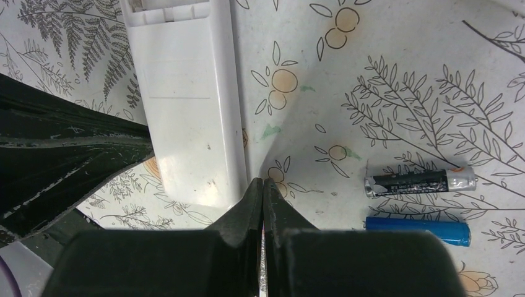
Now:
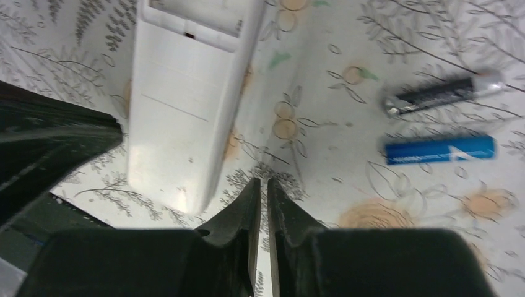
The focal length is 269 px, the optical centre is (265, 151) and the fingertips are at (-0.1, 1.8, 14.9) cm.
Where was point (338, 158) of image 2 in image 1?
[325, 220]
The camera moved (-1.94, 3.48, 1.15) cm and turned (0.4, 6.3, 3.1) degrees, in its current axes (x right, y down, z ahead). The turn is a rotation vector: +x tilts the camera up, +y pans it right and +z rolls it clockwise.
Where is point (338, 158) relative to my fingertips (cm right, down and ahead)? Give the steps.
Same point in image 1: (325, 220)
Lens distortion: small
Without the rotation = (325, 220) rotated by (-0.4, -6.3, -3.1) degrees = (298, 218)
Disparity in y = 218 - 158 = 60 px
Pixels from centre = 218 - 151 = 67 px
Depth = (focal length * move down - pixels from centre * move ahead) / disparity = (269 * 3.48 - 67 * 1.15) / 60 = (936.12 - 77.05) / 60 = 859.07 / 60 = 14.3 cm
Right of the camera = (x - centre x) * depth / focal length = (338 - 265) * 14.3 / 269 = 3.9 cm
Down from the camera = (y - centre y) * depth / focal length = (158 - 151) * 14.3 / 269 = 0.4 cm
Offset = (right, down, depth) - fingertips = (3.9, 0.4, 14.3) - (-0.1, 1.8, 14.9) = (4.0, -1.4, -0.6) cm
Would the fingertips close on that exact spot? maybe
